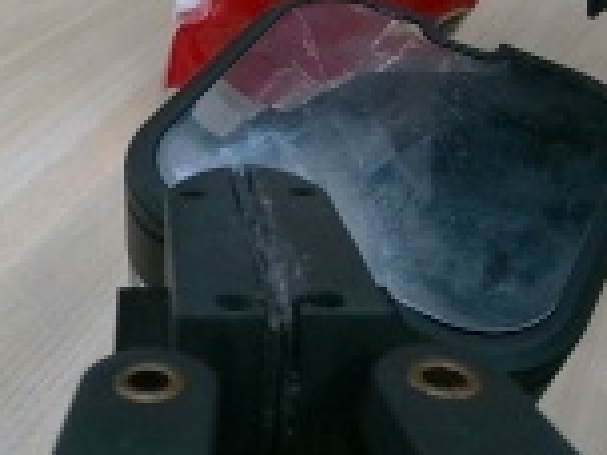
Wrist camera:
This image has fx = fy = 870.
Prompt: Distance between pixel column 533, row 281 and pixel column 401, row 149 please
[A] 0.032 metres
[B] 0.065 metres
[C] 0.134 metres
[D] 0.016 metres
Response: A

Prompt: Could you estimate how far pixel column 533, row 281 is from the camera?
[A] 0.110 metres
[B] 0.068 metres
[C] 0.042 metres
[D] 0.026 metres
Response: A

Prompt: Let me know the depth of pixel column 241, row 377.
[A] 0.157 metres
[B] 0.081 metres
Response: B

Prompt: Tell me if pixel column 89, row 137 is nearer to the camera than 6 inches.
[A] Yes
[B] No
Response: B

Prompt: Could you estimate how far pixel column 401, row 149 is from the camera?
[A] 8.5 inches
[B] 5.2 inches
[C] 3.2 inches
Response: B

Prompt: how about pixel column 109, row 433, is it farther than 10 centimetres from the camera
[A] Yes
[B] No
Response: B

